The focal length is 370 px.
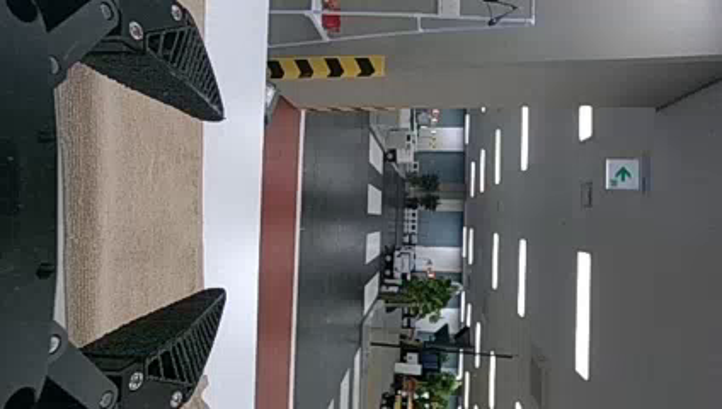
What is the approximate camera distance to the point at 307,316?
350.2 centimetres

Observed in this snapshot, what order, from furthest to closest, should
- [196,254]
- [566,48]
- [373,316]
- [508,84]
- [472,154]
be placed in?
[472,154]
[373,316]
[508,84]
[566,48]
[196,254]

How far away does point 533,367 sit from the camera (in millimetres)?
5196

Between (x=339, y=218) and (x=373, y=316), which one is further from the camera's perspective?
(x=373, y=316)

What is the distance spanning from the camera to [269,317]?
2772mm

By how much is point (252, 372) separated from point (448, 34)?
2.046 m

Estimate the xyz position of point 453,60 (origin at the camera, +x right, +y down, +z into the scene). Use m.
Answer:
(0.494, -0.807, 2.087)

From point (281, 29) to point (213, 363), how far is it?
2.216 m

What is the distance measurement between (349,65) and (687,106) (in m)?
2.147

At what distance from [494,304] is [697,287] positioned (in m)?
6.509

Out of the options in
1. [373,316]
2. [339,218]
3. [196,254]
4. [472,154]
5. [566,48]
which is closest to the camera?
[196,254]

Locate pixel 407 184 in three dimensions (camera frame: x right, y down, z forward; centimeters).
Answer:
(119.5, -52.3, 1073.1)

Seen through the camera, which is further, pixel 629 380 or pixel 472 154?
pixel 472 154

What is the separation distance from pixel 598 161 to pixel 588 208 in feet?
1.653

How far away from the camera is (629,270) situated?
2.932 metres

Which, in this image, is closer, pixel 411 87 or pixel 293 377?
pixel 411 87

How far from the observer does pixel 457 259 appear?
10517mm

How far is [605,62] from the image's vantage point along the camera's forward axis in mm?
1967

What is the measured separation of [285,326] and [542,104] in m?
2.615

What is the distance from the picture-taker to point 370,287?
7.131 metres

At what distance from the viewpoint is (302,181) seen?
130.37 inches

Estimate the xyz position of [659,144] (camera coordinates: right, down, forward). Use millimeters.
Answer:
(2074, -417, 2590)

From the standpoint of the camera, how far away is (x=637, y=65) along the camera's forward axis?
1990mm
